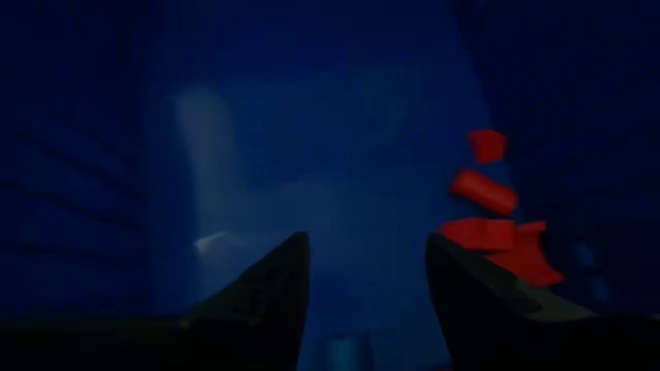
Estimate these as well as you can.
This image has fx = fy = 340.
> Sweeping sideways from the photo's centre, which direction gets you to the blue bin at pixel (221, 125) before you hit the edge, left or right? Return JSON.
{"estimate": "left"}
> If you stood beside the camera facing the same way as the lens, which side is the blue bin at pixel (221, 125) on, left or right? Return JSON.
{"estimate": "left"}
